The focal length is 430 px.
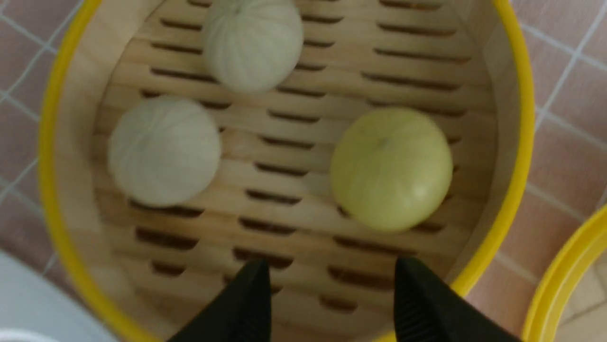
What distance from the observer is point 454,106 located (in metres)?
0.232

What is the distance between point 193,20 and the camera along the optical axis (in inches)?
10.32

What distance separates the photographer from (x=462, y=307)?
8.7 cm

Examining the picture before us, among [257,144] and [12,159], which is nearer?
[257,144]

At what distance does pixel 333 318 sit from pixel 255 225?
6.3cm

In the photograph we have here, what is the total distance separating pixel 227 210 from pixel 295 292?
0.188 ft

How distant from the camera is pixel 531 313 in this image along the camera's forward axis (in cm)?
21.4

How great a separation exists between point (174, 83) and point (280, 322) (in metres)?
0.148

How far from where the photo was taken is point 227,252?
227 millimetres

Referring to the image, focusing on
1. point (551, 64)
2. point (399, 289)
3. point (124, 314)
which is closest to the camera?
point (399, 289)

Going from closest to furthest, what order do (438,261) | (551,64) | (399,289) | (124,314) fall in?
(399,289) < (124,314) < (438,261) < (551,64)

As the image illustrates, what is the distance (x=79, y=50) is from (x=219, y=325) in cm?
20.4

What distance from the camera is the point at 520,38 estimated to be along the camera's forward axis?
0.203 m

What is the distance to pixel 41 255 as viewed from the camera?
27.2 centimetres

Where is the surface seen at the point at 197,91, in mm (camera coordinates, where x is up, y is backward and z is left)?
(51, -253, 68)

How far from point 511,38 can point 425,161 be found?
73 millimetres

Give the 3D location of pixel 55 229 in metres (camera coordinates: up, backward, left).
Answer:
(-0.023, -0.201, 0.119)

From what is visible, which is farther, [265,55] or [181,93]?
[181,93]

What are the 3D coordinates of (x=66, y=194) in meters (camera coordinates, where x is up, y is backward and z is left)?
(-0.007, -0.215, 0.122)

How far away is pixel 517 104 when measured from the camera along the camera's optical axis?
0.199 meters

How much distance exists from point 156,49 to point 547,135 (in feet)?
0.784

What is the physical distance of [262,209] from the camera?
0.759 feet

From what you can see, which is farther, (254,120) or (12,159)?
(12,159)
